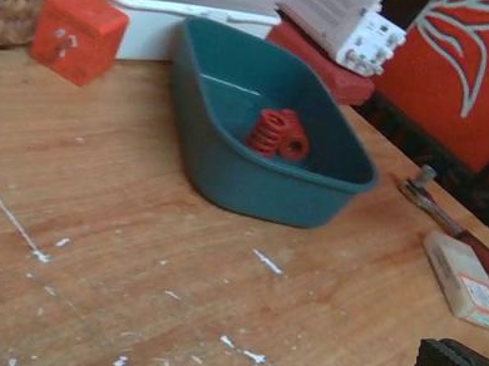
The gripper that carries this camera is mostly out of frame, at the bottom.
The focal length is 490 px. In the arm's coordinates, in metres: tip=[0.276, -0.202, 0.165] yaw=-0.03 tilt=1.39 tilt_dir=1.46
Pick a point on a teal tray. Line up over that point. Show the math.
Teal tray: at (266, 192)
Where the gripper would land: below the image
Error right in the image ≈ 0.118 m
Error up in the image ≈ 0.244 m
Image right, in the arm's axes = (cos(yaw), sin(yaw)) = (cos(-0.03), sin(-0.03)) = (1.000, -0.030)
Image up, in the arm's axes = (-sin(yaw), cos(yaw)) = (0.030, 1.000)
Move = error right × image right + error up × image up = 0.118 × (1.000, -0.030) + 0.244 × (0.030, 1.000) = (0.125, 0.240) m
Goal = tip + move = (0.276, -0.202) + (0.125, 0.240) = (0.401, 0.038) m
Length of the move = √(0.125² + 0.240²) = 0.271 m
Lined up before the move (within 0.02 m)? 0.271 ≥ 0.02, so no
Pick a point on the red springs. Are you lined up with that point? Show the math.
Red springs: at (276, 133)
Where the gripper would land: below the image
Error right in the image ≈ 0.132 m
Error up in the image ≈ 0.317 m
Image right, in the arm's axes = (cos(yaw), sin(yaw)) = (cos(-0.03), sin(-0.03)) = (1.000, -0.030)
Image up, in the arm's axes = (-sin(yaw), cos(yaw)) = (0.030, 1.000)
Move = error right × image right + error up × image up = 0.132 × (1.000, -0.030) + 0.317 × (0.030, 1.000) = (0.142, 0.313) m
Goal = tip + move = (0.276, -0.202) + (0.142, 0.313) = (0.418, 0.111) m
Length of the move = √(0.142² + 0.313²) = 0.344 m
Lined up (within 0.02 m)? 0.344 ≥ 0.02, so no
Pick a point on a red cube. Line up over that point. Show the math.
Red cube: at (78, 35)
Where the gripper would land: below the image
Error right in the image ≈ -0.055 m
Error up in the image ≈ 0.360 m
Image right, in the arm's axes = (cos(yaw), sin(yaw)) = (cos(-0.03), sin(-0.03)) = (1.000, -0.030)
Image up, in the arm's axes = (-sin(yaw), cos(yaw)) = (0.030, 1.000)
Move = error right × image right + error up × image up = -0.055 × (1.000, -0.030) + 0.360 × (0.030, 1.000) = (-0.044, 0.362) m
Goal = tip + move = (0.276, -0.202) + (-0.044, 0.362) = (0.232, 0.160) m
Length of the move = √((-0.044)² + 0.362²) = 0.365 m
Lined up before the move (within 0.02 m)? 0.365 ≥ 0.02, so no
